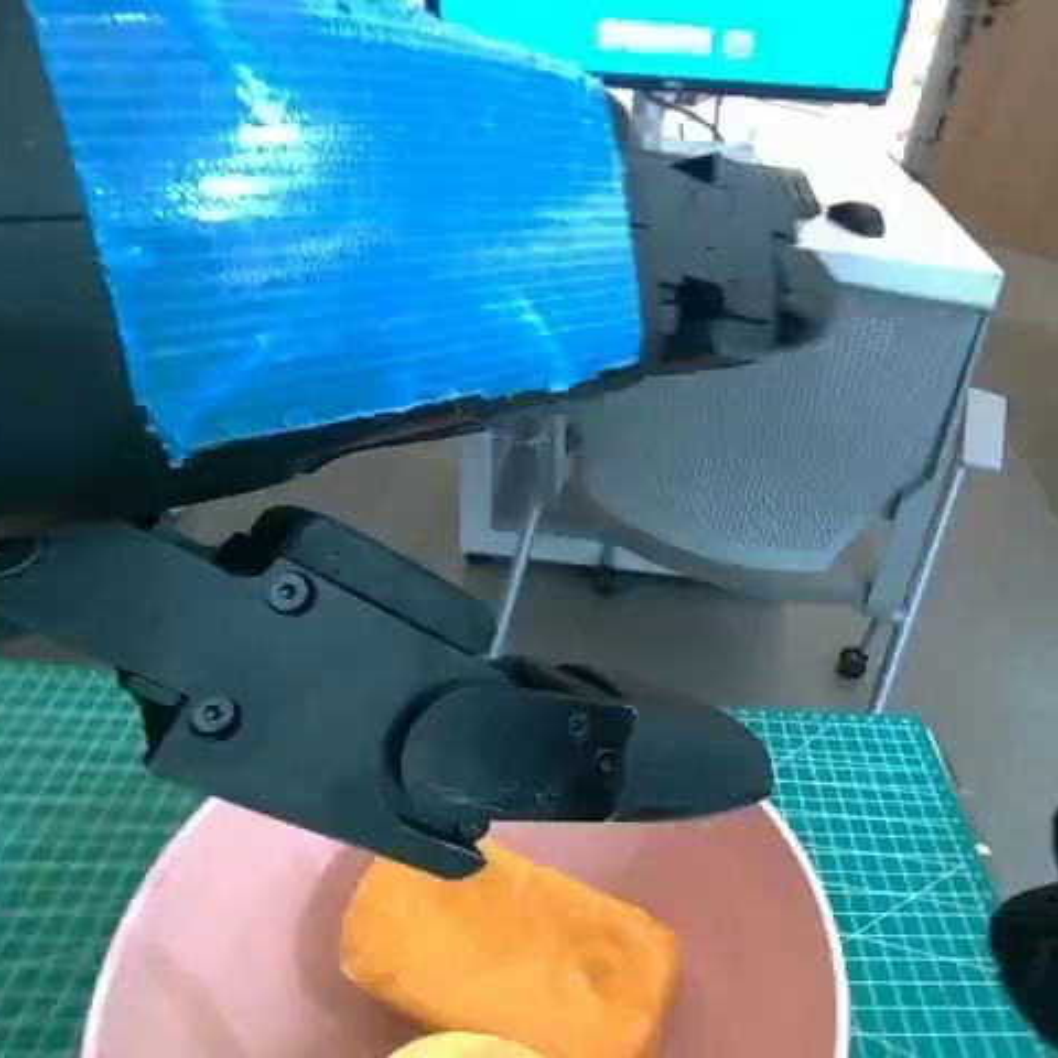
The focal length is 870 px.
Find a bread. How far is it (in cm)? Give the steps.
Location: (512, 955)
Endpoints: (356, 889), (662, 1025)
Size in pixels = √((662 − 356)² + (1025 − 889)²) = 335 px
Physical size ≈ 10.9 cm
Distance = focal length × physical size / size in pixels = 870 × 10.9 / 335 = 28.3 cm
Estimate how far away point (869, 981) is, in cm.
34.2
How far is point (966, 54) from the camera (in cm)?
367.0
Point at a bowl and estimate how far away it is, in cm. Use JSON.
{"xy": [770, 929], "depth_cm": 27.2}
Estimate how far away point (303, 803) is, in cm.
9.9
